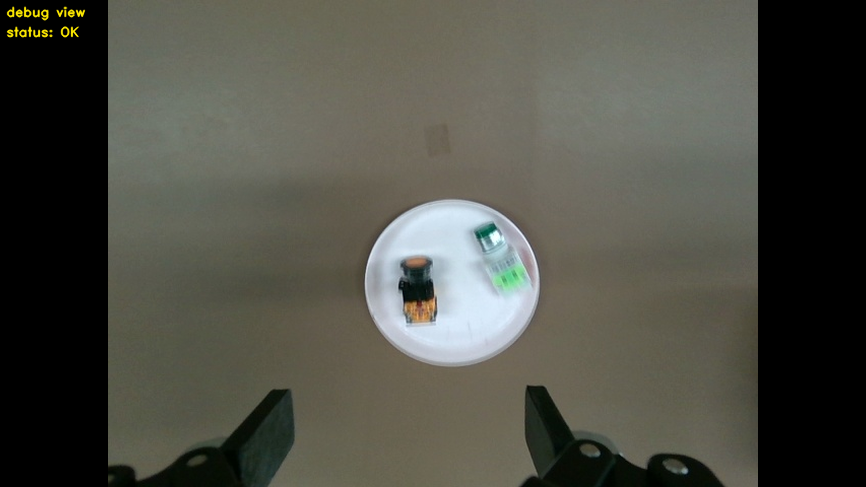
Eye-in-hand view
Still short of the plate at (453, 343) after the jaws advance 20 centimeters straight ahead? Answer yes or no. yes
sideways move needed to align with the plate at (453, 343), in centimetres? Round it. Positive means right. +3
